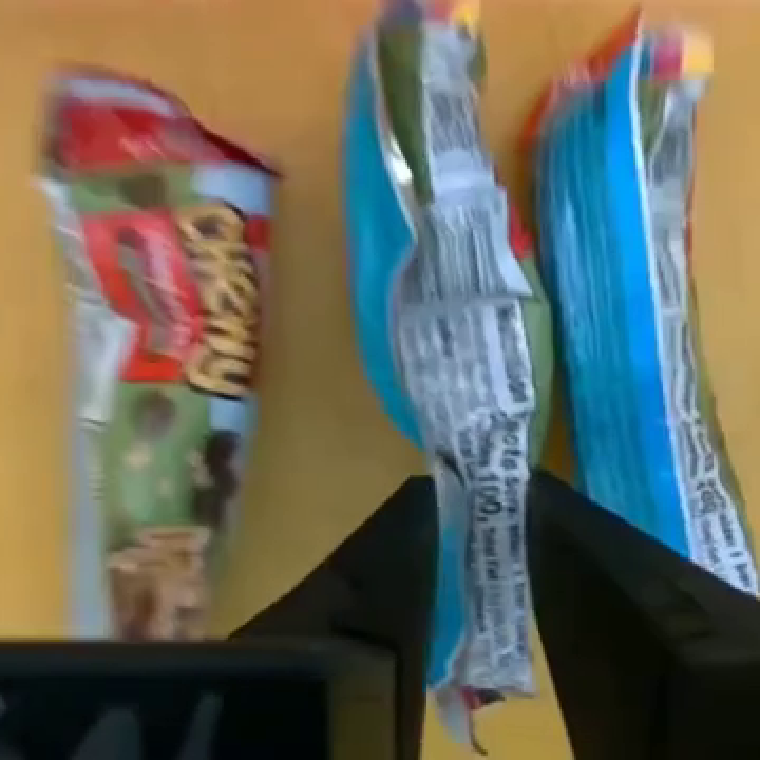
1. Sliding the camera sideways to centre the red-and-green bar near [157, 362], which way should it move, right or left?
Left.
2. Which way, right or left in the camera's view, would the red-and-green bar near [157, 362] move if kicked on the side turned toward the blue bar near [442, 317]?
Left.
